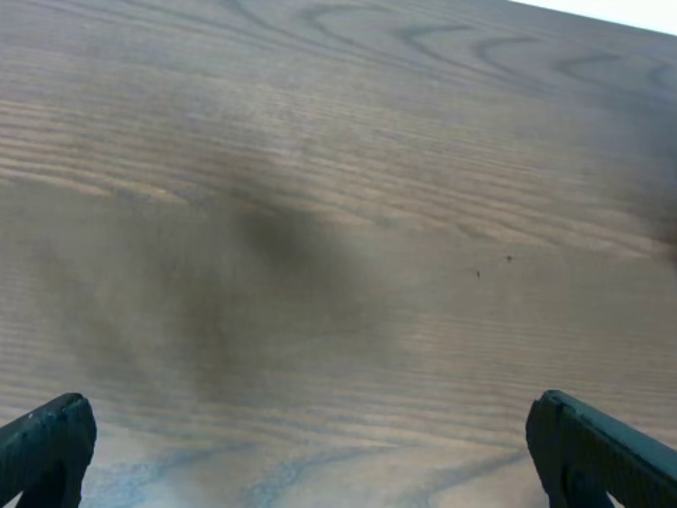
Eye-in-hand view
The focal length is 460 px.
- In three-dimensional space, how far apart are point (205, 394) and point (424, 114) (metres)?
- 0.340 m
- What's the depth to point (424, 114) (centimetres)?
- 47.6 cm
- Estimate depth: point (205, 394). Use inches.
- 12.5 in
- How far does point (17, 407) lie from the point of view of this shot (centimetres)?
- 28.6 cm
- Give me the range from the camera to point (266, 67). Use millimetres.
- 452 mm
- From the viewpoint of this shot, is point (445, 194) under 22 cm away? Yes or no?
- No
